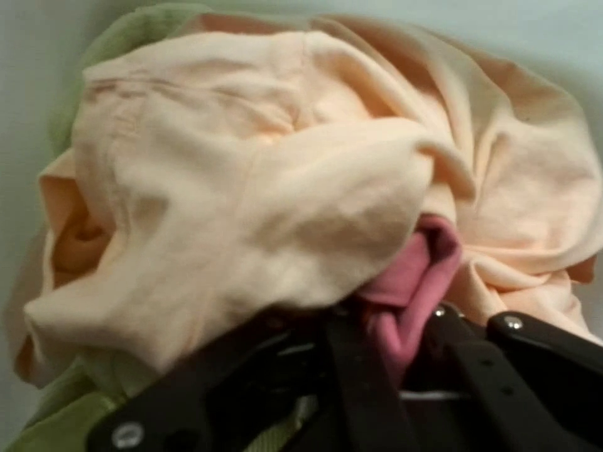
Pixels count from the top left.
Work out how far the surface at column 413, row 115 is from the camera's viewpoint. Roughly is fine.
13 cm

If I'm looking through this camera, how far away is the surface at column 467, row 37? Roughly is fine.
19 cm

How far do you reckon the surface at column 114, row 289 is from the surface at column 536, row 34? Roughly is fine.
18 cm

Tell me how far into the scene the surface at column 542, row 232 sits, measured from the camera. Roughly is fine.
14 cm

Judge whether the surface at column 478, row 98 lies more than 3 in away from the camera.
yep

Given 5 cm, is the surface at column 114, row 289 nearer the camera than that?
nope

